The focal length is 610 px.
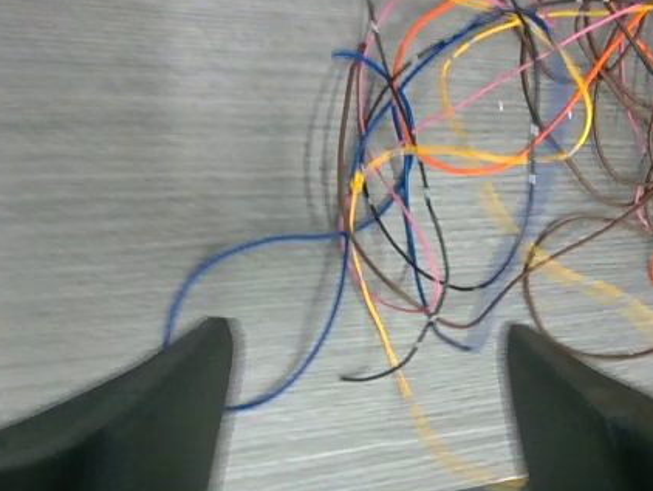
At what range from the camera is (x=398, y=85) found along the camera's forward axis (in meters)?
0.23

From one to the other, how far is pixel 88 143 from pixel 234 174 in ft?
0.16

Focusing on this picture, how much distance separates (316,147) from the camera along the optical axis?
0.23m

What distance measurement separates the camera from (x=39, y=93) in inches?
8.01

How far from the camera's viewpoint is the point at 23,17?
7.81 inches

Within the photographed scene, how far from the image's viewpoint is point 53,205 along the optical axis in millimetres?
210

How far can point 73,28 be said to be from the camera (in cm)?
20.2

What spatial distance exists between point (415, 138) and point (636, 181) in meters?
0.11

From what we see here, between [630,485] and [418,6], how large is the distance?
20.1 centimetres

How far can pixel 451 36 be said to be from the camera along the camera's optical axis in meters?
0.23

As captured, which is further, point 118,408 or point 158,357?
point 158,357

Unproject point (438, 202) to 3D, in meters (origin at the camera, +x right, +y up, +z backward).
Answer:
(0.046, 0.018, -0.247)

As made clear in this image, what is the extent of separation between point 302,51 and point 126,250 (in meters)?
0.09

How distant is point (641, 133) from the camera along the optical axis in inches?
10.48

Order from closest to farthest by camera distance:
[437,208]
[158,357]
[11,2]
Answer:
[158,357] → [11,2] → [437,208]

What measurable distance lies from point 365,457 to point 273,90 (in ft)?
0.51

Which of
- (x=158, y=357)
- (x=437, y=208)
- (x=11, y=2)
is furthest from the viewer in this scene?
(x=437, y=208)

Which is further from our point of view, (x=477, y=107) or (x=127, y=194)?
(x=477, y=107)

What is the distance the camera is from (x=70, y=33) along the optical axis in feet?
0.66

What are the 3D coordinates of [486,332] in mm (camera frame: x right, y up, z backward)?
(71, -38, -264)

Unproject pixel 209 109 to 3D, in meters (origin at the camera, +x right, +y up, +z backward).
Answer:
(-0.040, 0.047, -0.217)

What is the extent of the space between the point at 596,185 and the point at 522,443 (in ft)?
0.59

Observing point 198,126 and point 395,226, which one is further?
point 395,226
